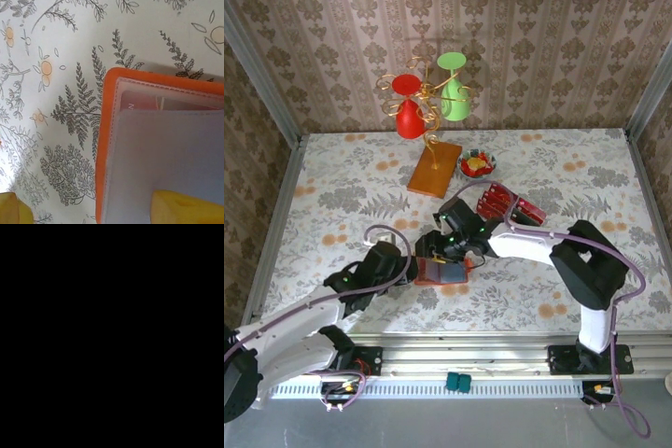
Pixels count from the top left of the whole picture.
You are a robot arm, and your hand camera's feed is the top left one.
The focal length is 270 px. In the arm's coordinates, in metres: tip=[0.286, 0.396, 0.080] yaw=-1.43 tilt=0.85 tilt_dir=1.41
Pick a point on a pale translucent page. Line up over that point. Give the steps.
Pale translucent page: at (174, 165)
Going straight down, the gripper lands at: (125, 181)
Gap right in the image ≈ 0.014 m
Gap up in the image ≈ 0.008 m
Image right, in the arm's axes = (cos(yaw), sin(yaw)) = (cos(-1.43), sin(-1.43)) = (0.140, -0.990)
Image up, in the arm's axes = (-sin(yaw), cos(yaw)) = (0.990, 0.140)
Move = gap right × image right + gap up × image up = 0.014 × (0.140, -0.990) + 0.008 × (0.990, 0.140) = (0.010, -0.013) m
Goal = tip + move = (0.286, 0.396) + (0.010, -0.013) = (0.296, 0.383) m
Distance to move = √(0.010² + (-0.013)²) = 0.016 m
Lined up before moving (within 0.02 m)? 0.016 < 0.02, so yes
